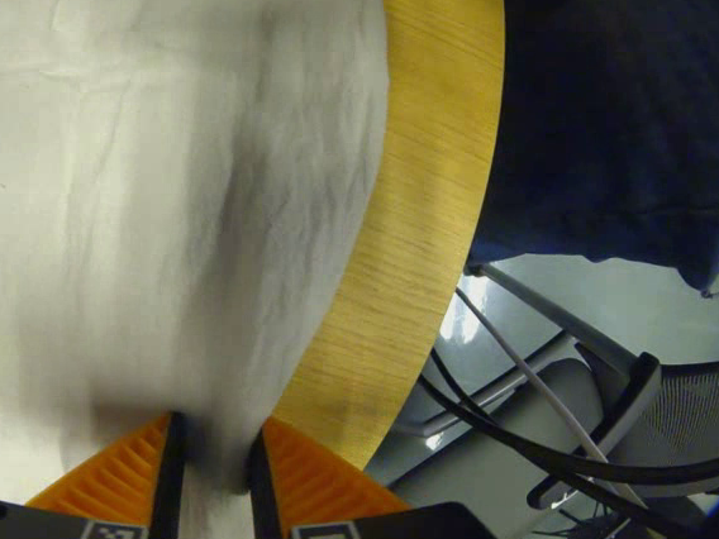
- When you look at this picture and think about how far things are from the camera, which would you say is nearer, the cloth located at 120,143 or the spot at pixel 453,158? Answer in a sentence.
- Checking the cloth located at 120,143 against the spot at pixel 453,158, the one with less depth is the cloth located at 120,143.
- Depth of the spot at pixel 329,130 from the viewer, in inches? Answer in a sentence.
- The spot at pixel 329,130 sits 5.5 in from the camera.
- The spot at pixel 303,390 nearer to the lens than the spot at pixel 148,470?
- No.
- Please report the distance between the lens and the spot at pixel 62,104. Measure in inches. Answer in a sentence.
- Along the camera's viewing axis, the spot at pixel 62,104 is 4.2 in out.
